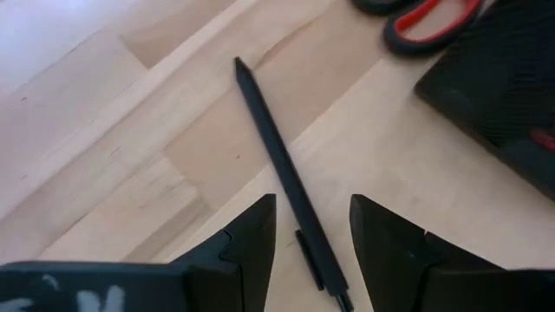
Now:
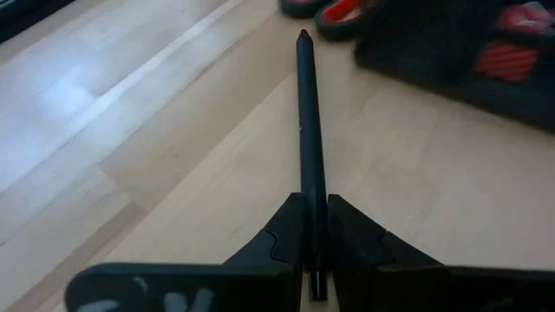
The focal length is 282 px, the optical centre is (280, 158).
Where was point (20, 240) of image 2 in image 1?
[100, 214]
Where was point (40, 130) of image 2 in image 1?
[93, 94]
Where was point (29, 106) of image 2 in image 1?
[75, 59]
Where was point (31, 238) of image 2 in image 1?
[110, 215]
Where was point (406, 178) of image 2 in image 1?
[438, 220]
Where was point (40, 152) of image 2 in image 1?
[99, 123]
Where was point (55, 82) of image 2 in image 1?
[97, 32]
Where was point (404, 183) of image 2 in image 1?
[436, 224]
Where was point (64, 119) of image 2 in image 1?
[117, 86]
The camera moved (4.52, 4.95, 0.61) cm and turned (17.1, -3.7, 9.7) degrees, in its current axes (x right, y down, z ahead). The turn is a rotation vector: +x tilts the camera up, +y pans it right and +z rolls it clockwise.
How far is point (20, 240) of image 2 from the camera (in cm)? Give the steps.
Match in image 1: (100, 214)
Lens distortion: small
With the camera's turn undone = (100, 214) rotated by (-17.1, 3.7, -9.7) degrees = (124, 338)
Shift in x = 124 - 20 = 104 px
Pixels from centre = 124 - 280 = -156 px
Depth = (focal length * move right - pixels from centre * move ahead) / shift = (282 * 4.52 - (-156) * 0.61) / 104 = (1274.64 - (-95.16)) / 104 = 1369.8 / 104 = 13.2 cm
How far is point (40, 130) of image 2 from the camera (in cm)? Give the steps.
Match in image 1: (93, 94)
Lens distortion: small
With the camera's turn undone = (93, 94) rotated by (-17.1, 3.7, -9.7) degrees = (118, 209)
Shift in y = 209 - 130 = 79 px
Pixels from centre = 209 - 158 = 51 px
Depth = (focal length * move down - pixels from centre * move ahead) / shift = (282 * 4.95 - 51 * 0.61) / 79 = (1395.9 - 31.11) / 79 = 1364.79 / 79 = 17.3 cm
